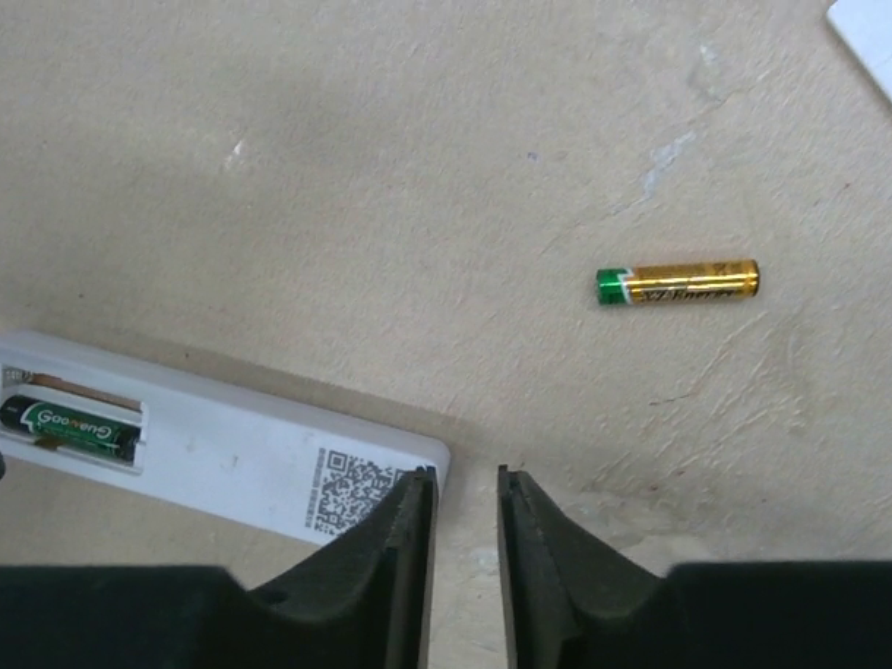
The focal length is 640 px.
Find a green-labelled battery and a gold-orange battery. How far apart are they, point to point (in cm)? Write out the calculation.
Green-labelled battery: pixel (38, 417), depth ~ 19.4 cm
Gold-orange battery: pixel (720, 278), depth ~ 16.9 cm
Difference across the image ~ 20.4 cm
Depth difference = 19.4 - 16.9 = 2.5 cm
Straight-line distance = sqrt(difference across the image**2 + depth difference**2) = sqrt(20.4**2 + 2.5**2) = 20.6 cm
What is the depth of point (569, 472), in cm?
19.4
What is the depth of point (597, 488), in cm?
19.3
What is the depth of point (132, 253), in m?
0.20
